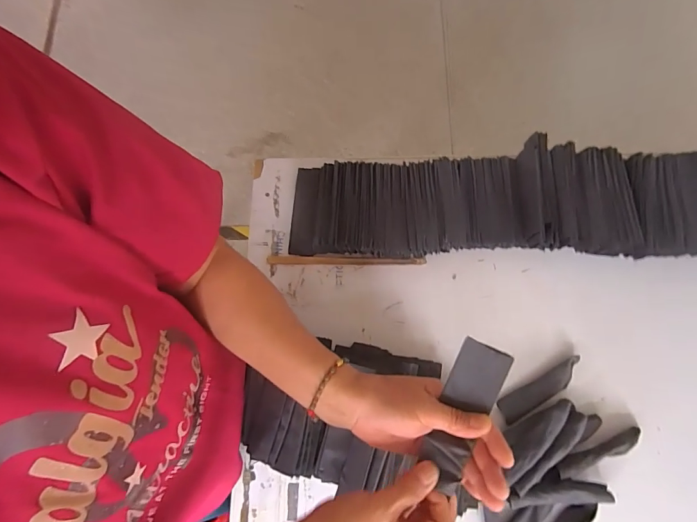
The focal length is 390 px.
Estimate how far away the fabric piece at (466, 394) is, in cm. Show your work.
Edges: (498, 349), (436, 489)
True size ≈ 13.7 cm
Size in the image = √((498 - 436)² + (489 - 349)²) = 153 px
Distance = focal length · true size / size in the image = 390 · 13.7 / 153 = 34.9 cm
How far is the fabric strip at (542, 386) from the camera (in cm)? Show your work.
Edges: (497, 410), (579, 358)
True size ≈ 14.9 cm
Size in the image = √((579 - 497)² + (410 - 358)²) = 97 px
Distance = focal length · true size / size in the image = 390 · 14.9 / 97 = 59.9 cm
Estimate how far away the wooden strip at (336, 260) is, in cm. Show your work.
Edges: (266, 260), (426, 260)
True size ≈ 27.3 cm
Size in the image = 426 - 266 = 160 px
Distance = focal length · true size / size in the image = 390 · 27.3 / 160 = 66.5 cm
